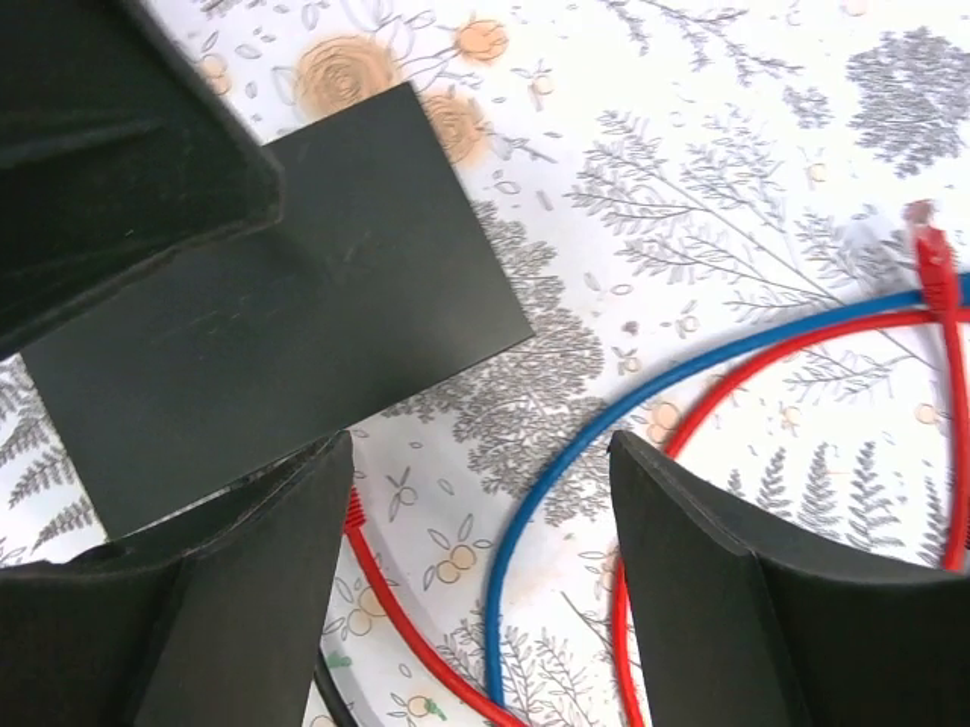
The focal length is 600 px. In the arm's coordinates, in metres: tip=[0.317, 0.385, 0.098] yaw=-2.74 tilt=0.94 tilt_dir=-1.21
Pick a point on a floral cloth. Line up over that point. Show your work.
Floral cloth: at (688, 173)
Where the gripper would land: (470, 434)
Gap right in the image ≈ 0.087 m
Gap up in the image ≈ 0.104 m
Image right, in the arm's axes = (cos(yaw), sin(yaw)) = (cos(-2.74), sin(-2.74)) = (-0.920, -0.391)
Image up, in the arm's axes = (-sin(yaw), cos(yaw)) = (0.391, -0.920)
Move = gap right × image right + gap up × image up = 0.087 × (-0.920, -0.391) + 0.104 × (0.391, -0.920) = (-0.039, -0.130) m
Goal = tip + move = (0.317, 0.385) + (-0.039, -0.130) = (0.278, 0.255) m
Length of the move = √((-0.039)² + (-0.130)²) = 0.136 m
Lined up already (within 0.02 m)? 0.136 ≥ 0.02, so no
